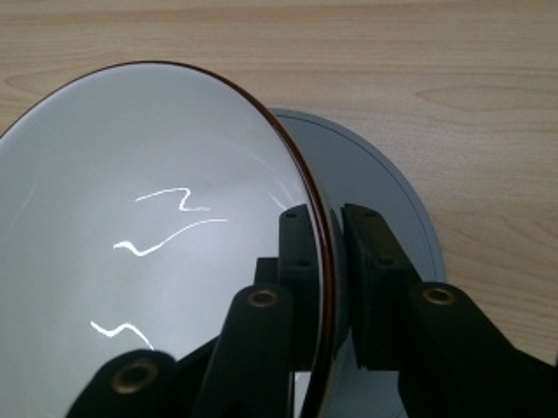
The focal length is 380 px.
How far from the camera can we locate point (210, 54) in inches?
7.84

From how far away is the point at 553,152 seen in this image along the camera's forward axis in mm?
157

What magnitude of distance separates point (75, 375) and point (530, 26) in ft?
0.839

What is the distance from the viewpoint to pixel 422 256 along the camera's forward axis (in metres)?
0.156

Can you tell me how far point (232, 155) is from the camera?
14.9cm

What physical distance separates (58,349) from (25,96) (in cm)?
14.0

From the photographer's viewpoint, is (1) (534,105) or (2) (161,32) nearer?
(1) (534,105)

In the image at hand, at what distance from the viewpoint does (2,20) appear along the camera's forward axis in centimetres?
23.0

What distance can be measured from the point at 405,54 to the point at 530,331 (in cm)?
13.4

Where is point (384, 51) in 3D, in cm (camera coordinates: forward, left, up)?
(18.1, -5.1, 7.7)

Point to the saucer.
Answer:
(372, 201)

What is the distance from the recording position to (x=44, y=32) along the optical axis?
0.223 m

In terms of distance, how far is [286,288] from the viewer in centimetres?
7.6

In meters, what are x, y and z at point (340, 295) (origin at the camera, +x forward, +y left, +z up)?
(0.079, -0.013, -0.018)

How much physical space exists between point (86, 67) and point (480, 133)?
0.675 ft

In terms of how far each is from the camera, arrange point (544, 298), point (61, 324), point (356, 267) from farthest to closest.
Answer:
1. point (61, 324)
2. point (544, 298)
3. point (356, 267)

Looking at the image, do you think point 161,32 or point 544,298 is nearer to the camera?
point 544,298

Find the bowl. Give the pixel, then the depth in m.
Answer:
(117, 253), 0.173 m

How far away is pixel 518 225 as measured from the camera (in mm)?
154
